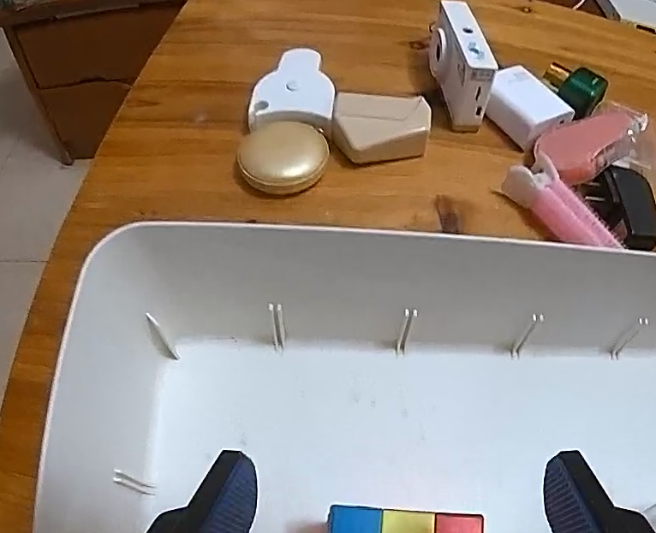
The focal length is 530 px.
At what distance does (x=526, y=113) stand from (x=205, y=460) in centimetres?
28.0

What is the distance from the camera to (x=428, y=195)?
31.1 cm

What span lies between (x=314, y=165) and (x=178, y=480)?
0.187 meters

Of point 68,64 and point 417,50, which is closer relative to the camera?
point 417,50

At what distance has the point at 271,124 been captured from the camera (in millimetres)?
318

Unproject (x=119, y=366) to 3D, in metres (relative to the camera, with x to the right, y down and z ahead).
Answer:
(-0.087, 0.039, 0.203)

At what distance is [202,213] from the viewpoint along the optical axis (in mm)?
302

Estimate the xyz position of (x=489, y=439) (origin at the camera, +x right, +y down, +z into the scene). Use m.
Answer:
(0.075, 0.081, 0.229)

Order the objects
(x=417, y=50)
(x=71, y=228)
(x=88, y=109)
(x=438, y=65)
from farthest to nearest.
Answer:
(x=88, y=109)
(x=417, y=50)
(x=438, y=65)
(x=71, y=228)

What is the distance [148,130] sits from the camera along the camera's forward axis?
34.2 cm

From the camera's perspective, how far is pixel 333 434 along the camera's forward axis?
231 mm

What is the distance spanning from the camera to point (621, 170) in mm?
295

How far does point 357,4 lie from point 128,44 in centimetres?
68.7

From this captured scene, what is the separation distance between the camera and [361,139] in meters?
0.305

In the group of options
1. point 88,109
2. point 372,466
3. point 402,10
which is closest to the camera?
point 372,466

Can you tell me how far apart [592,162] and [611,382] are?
13.6 centimetres

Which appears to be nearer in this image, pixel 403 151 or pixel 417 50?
pixel 403 151

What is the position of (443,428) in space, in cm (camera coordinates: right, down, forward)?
(5.3, 7.5, 23.3)

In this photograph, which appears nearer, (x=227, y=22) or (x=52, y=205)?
(x=227, y=22)

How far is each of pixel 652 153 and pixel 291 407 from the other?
289mm

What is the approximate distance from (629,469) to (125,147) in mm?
360

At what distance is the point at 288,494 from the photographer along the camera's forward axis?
0.710 feet

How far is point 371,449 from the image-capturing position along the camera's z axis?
0.228m
